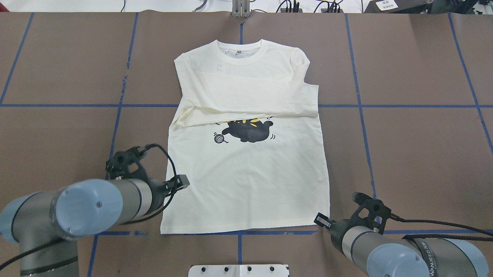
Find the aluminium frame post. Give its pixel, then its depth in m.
(240, 8), 0.990 m
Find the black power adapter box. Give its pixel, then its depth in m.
(393, 6), 1.118 m
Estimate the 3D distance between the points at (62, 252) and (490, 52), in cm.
139.7
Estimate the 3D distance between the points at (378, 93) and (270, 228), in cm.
58.6
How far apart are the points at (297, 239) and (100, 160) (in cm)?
63.3
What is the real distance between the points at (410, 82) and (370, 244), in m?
0.706
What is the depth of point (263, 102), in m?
0.900
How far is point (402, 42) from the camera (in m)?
1.002
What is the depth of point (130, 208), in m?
0.443
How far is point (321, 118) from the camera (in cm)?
89.0
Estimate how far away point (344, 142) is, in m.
0.860
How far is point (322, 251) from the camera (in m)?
0.742
